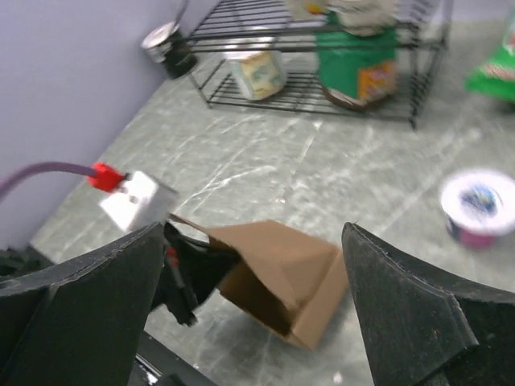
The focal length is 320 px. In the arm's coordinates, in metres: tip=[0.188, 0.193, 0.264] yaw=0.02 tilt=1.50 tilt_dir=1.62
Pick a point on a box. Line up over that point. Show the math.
Box: at (288, 281)
Spot straight below the gripper: (349, 337)
Gap right in the picture ≈ -0.032 m
Gap up in the picture ≈ 0.031 m
Picture right, in the arm's axes = (cos(yaw), sin(yaw)) = (cos(0.02), sin(0.02)) = (1.000, 0.020)
Picture up, in the arm's axes = (-sin(yaw), cos(yaw)) = (-0.020, 1.000)
Move = gap right × picture right + gap up × picture up = -0.032 × (1.000, 0.020) + 0.031 × (-0.020, 1.000) = (-0.033, 0.030) m
New position = tip + move = (0.188, 0.193) + (-0.033, 0.030) = (0.155, 0.223) m
Distance to move = √((-0.033)² + 0.030²) = 0.045 m
Lined up to begin with (within 0.02 m)? 0.045 ≥ 0.02, so no
